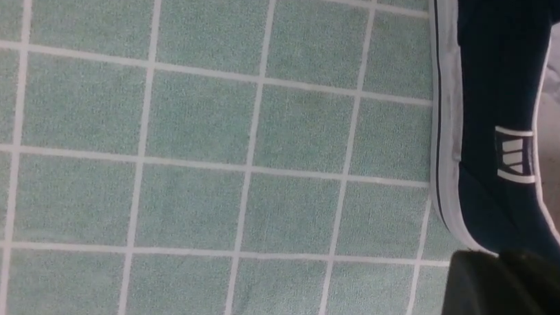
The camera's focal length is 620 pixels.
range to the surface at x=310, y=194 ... 11.9 in
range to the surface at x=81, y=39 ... 10.3 in
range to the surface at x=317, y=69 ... 11.6 in
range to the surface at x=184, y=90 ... 11.0 in
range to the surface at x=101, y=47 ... 10.4 in
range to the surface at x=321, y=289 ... 12.3 in
